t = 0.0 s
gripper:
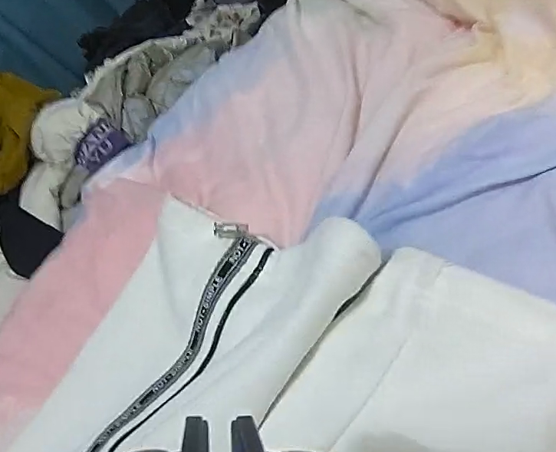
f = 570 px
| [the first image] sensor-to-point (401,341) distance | 0.271 m |
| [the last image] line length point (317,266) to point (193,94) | 0.318 m |
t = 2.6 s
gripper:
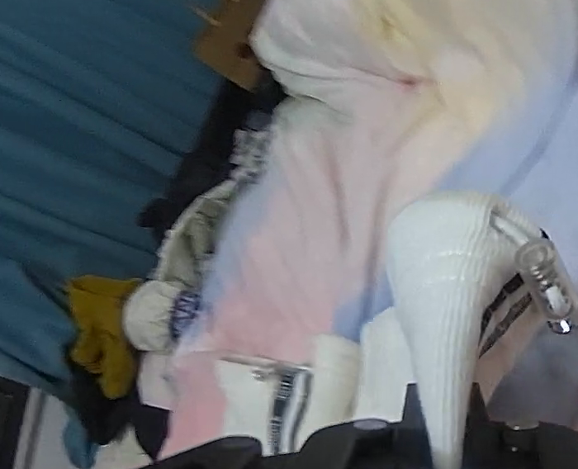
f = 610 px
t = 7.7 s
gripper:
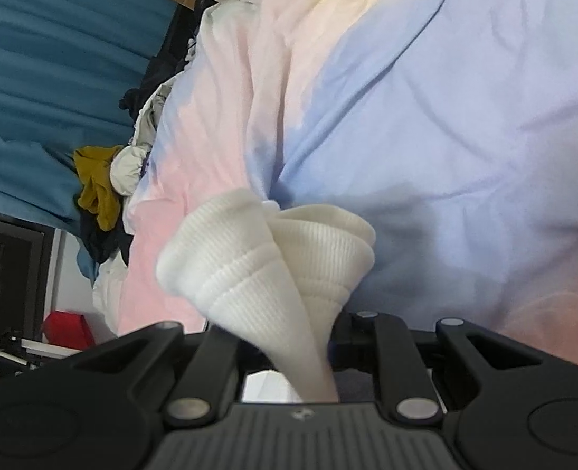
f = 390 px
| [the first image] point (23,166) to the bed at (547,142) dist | 1.067 m |
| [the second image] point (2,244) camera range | 1.576 m |
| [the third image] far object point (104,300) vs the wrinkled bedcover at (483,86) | Point (104,300) |
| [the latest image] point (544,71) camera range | 0.123 m |
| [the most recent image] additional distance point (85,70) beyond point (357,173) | 1.107 m |
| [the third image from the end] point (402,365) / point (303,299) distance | 0.062 m |
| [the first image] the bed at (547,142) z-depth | 0.316 m |
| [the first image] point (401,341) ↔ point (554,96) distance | 0.195 m |
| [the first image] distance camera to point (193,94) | 0.558 m |
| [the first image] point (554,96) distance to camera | 0.333 m |
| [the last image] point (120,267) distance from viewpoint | 1.165 m |
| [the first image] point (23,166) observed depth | 1.121 m |
